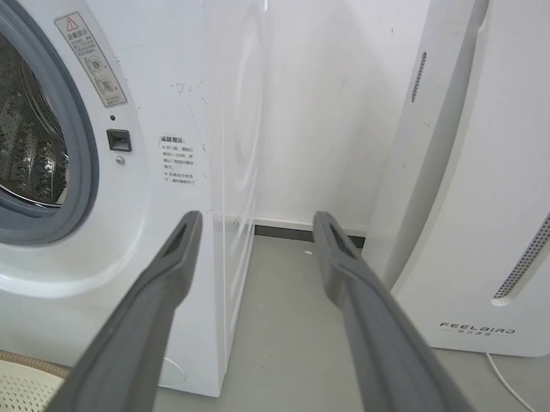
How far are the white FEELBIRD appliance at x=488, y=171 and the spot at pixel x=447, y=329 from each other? 35.3 centimetres.
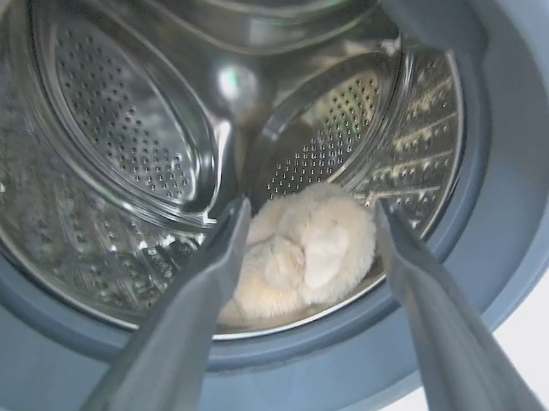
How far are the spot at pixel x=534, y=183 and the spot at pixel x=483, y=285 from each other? 8.3 centimetres.
